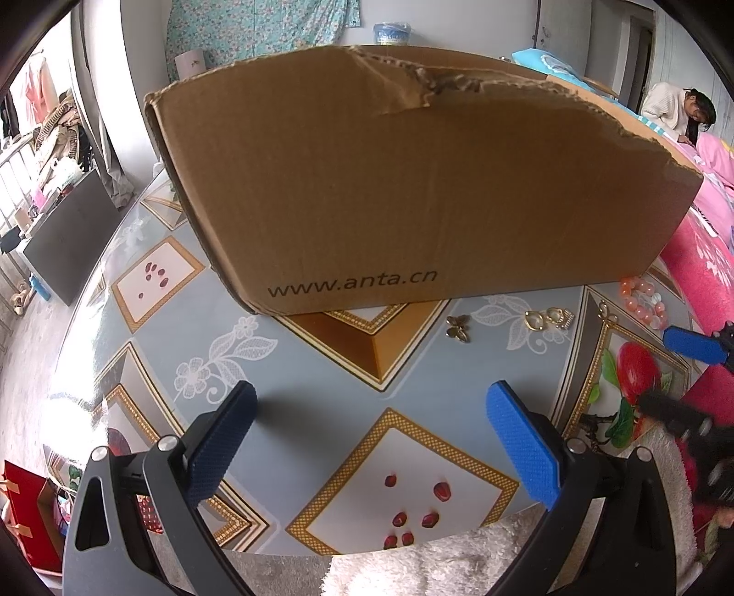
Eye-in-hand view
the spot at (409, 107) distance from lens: 6.2 centimeters
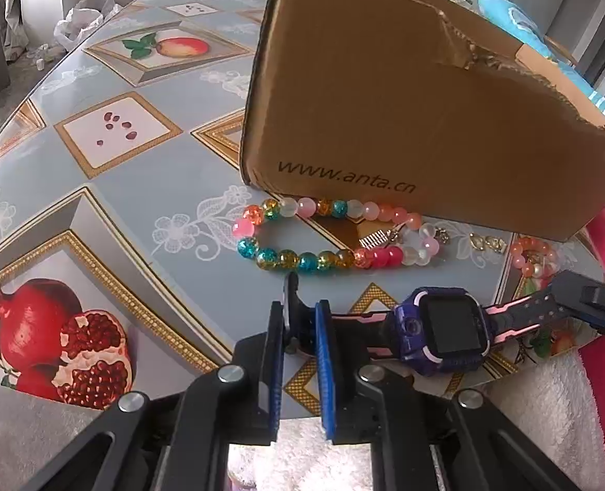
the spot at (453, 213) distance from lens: 19.4 centimeters
